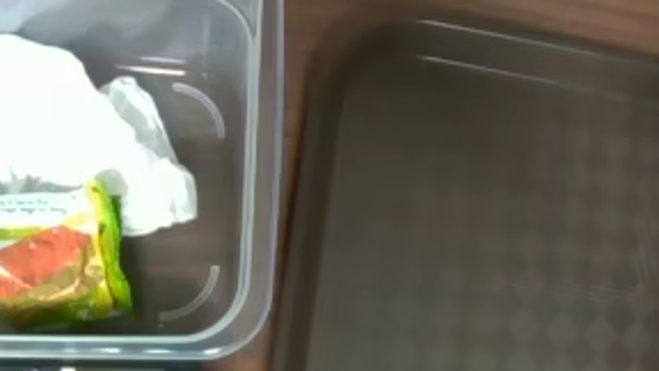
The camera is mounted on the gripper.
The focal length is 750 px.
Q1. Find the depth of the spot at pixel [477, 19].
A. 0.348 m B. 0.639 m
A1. A

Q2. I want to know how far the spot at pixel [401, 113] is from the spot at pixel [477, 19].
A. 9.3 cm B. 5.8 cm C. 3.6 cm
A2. B

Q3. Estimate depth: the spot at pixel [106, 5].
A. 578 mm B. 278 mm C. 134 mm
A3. B

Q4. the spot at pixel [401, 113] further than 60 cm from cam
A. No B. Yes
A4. A

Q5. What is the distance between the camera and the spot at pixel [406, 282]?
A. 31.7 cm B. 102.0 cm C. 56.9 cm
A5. A

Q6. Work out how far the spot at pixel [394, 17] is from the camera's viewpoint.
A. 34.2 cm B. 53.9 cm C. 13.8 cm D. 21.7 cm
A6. A

